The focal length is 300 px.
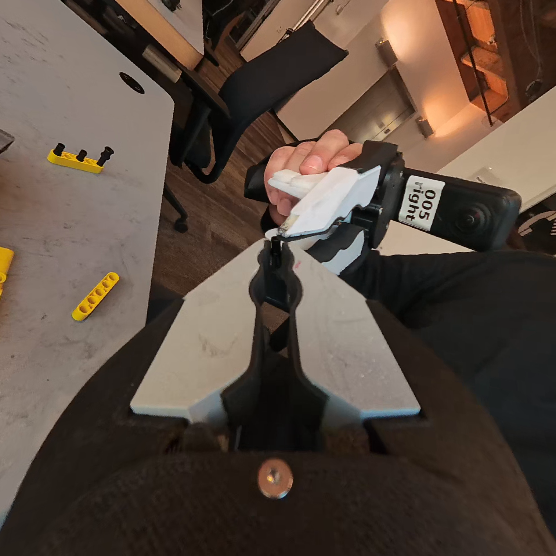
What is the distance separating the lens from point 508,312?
306 mm

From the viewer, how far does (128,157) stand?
0.299 metres

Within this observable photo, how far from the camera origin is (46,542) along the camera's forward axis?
4.4 centimetres

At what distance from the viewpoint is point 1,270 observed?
150mm

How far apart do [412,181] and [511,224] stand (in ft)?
0.249

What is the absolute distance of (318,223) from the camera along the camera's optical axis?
14.8 cm

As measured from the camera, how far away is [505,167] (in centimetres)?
238.9

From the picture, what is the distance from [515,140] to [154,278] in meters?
2.954

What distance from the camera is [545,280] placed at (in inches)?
12.68

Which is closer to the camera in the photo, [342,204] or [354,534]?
[354,534]

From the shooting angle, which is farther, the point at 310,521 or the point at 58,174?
the point at 58,174

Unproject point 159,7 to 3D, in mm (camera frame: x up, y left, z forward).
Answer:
(402, 176, 429)

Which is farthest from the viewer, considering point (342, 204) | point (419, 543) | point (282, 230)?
point (342, 204)

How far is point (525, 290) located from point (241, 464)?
0.381 metres

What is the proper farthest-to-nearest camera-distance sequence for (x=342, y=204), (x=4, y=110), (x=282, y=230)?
(x=4, y=110) > (x=342, y=204) > (x=282, y=230)

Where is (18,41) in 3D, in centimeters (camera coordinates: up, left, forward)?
(22.2, 24.4, 27.2)

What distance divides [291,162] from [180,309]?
0.570 feet

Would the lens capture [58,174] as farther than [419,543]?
Yes

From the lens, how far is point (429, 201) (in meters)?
0.231

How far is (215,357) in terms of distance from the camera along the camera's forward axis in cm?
7.7

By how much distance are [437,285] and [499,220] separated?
0.211m

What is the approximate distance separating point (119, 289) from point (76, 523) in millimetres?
180

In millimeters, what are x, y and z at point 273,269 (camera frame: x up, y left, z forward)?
(5, 2, 136)
